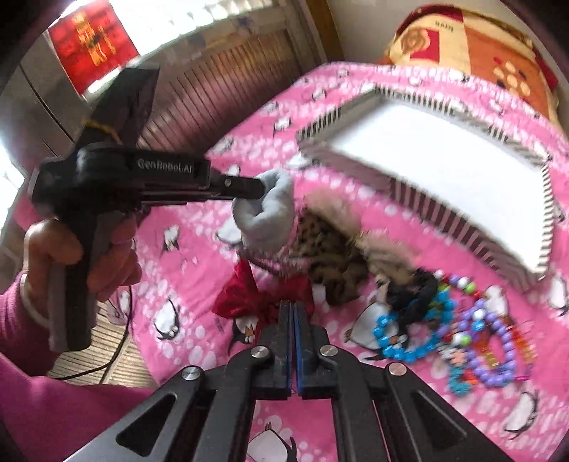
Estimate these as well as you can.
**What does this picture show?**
It shows a hand-held gripper over a pink patterned cloth with hair accessories, beads and an open white box.

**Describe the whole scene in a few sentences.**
A hand in a pink sleeve holds a black gripper device over a pink patterned cloth, with its dark jaws visible at the bottom. On the cloth lie a pile of fabric hair accessories, some colourful beaded strings and an open white box with striped sides. An orange patterned fabric item sits at the back.

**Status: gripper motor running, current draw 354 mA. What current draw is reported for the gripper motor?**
The reported current draw is 354 mA.

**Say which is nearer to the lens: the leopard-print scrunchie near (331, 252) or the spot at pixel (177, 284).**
The leopard-print scrunchie near (331, 252) sits closer.

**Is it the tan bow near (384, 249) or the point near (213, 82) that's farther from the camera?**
The point near (213, 82) is further.

